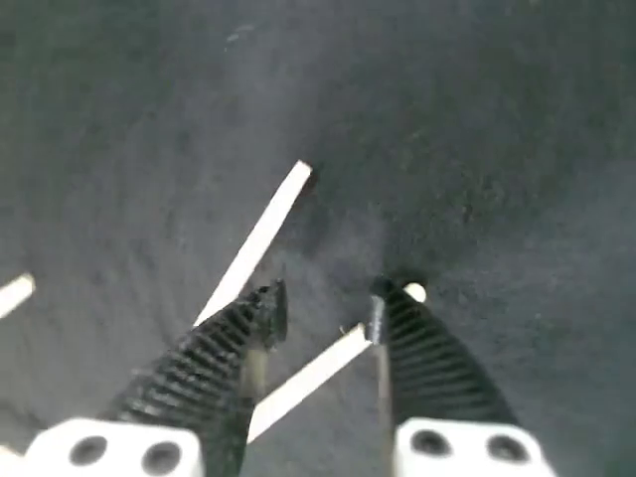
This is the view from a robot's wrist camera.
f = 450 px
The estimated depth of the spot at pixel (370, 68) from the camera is 11.1 cm.
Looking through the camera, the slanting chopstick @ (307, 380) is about 14.7 cm away.
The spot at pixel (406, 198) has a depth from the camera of 12.2 cm.
